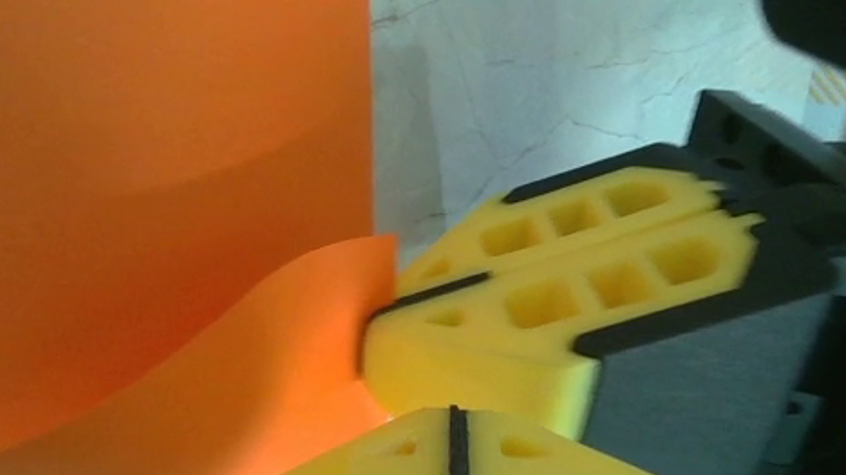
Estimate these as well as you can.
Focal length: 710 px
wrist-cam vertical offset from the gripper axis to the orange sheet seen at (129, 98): 4.1 cm up
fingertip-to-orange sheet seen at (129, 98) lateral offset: 4.4 cm to the left
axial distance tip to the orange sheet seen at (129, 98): 2.1 cm
